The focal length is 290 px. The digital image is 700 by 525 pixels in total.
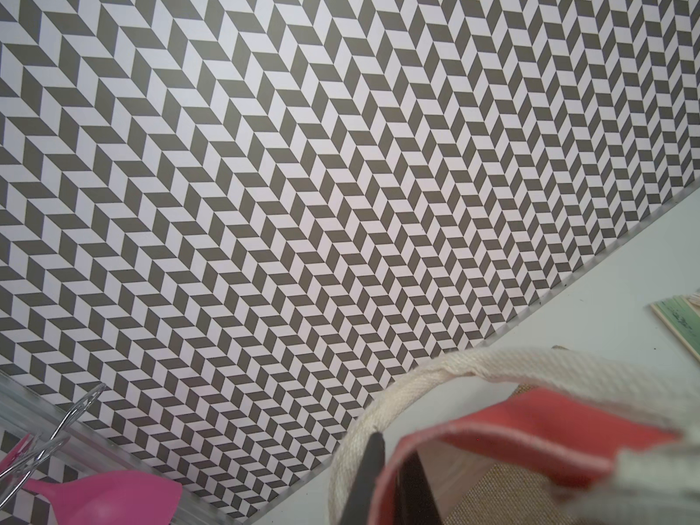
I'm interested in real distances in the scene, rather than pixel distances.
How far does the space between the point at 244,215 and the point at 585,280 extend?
0.54 meters

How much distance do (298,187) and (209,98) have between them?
0.419 ft

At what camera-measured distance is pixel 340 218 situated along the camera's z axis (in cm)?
40.5

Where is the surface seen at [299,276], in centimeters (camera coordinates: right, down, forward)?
(-6.8, 2.0, 41.7)

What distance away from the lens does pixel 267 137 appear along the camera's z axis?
1.195 feet

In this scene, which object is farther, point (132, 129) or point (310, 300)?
point (310, 300)

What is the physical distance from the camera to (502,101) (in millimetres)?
394

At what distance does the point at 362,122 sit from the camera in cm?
37.6

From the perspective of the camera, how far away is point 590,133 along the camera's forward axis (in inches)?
16.79

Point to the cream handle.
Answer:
(383, 399)

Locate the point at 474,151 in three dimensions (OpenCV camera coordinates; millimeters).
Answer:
(177, -145, 408)

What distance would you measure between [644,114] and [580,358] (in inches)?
23.03

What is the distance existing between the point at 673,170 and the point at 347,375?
2.099ft

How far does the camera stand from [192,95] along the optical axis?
34.2 cm

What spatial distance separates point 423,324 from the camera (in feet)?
1.55

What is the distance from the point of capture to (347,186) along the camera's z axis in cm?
39.4

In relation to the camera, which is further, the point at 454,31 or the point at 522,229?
the point at 522,229
